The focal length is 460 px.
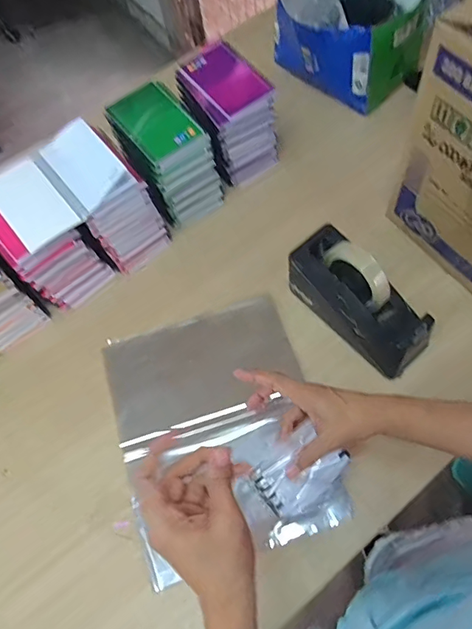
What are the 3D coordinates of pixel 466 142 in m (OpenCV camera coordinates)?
(0.257, -0.189, 0.505)

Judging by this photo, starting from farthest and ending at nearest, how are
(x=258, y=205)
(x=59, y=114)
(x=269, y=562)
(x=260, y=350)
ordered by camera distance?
(x=59, y=114)
(x=258, y=205)
(x=260, y=350)
(x=269, y=562)

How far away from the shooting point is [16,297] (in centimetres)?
65.4

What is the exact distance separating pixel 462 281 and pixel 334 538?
40.8cm

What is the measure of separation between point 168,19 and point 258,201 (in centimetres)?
196.1

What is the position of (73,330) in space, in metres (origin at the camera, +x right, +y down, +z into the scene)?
(-0.243, 0.029, 0.729)

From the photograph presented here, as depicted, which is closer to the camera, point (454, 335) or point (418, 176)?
point (418, 176)

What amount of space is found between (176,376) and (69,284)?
0.712 feet

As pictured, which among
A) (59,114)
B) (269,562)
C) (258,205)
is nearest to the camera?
(269,562)

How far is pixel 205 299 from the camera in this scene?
783 mm

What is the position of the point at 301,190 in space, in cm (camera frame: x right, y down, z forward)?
(11.0, -19.7, 76.1)

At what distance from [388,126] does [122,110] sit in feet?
1.25

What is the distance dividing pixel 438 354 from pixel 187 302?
42.3cm

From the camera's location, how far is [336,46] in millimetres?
763

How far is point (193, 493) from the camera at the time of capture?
353 millimetres

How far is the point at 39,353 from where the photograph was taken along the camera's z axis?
70.5 cm

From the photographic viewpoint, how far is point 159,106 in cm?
68.7

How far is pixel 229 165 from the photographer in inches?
29.56

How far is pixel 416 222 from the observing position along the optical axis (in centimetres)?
66.5

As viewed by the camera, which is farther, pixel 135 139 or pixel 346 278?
pixel 135 139

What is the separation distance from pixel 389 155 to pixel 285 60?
0.33 metres

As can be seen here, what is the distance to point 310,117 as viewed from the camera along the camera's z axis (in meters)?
0.92
